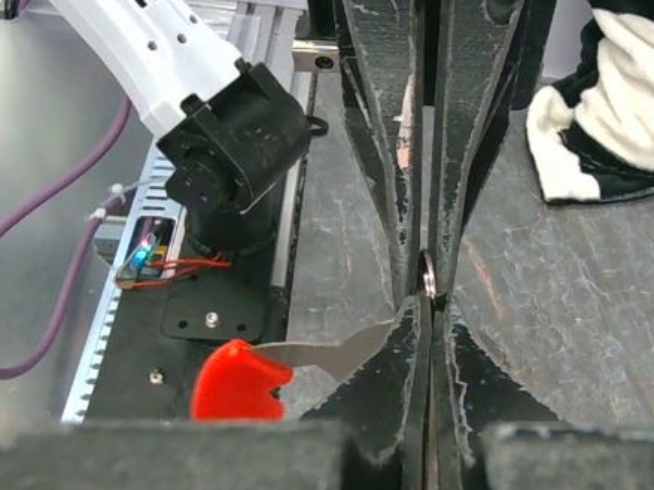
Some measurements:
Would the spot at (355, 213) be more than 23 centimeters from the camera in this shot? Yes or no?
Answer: yes
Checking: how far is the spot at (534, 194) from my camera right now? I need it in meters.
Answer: 0.575
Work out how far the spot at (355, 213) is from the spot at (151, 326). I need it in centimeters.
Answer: 18.4
